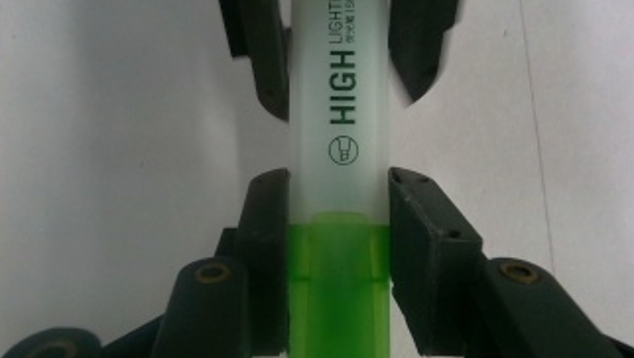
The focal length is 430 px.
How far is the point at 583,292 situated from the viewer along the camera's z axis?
0.162 metres

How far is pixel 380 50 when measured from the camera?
0.093 meters

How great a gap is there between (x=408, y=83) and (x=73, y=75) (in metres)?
0.117

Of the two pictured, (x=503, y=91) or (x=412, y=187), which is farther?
(x=503, y=91)

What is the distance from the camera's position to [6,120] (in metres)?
0.144

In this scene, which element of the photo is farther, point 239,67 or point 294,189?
point 239,67

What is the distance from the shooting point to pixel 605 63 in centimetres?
17.7

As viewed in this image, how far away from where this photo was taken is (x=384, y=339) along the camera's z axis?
0.085 meters

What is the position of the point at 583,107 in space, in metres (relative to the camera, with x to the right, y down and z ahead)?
(0.105, -0.028, 0.173)

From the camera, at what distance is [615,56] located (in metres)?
0.178

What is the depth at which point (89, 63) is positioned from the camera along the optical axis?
0.150 metres

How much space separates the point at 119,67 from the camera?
15.1 cm

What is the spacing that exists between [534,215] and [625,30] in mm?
89

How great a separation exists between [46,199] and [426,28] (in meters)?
0.133

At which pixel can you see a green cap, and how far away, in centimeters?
[337,319], 8.3 centimeters

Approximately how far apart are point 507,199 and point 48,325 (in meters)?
0.168

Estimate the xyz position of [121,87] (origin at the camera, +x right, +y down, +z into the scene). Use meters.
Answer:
(-0.070, -0.033, 0.151)

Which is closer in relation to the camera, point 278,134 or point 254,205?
point 254,205
